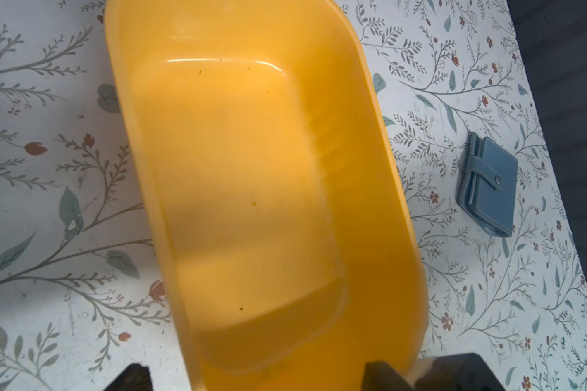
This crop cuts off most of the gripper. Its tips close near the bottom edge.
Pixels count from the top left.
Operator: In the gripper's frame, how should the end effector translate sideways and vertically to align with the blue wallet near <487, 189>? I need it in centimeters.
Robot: Move 28.2 cm to the right and 3.3 cm down.
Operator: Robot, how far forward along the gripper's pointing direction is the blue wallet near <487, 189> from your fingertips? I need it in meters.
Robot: 0.252 m forward.
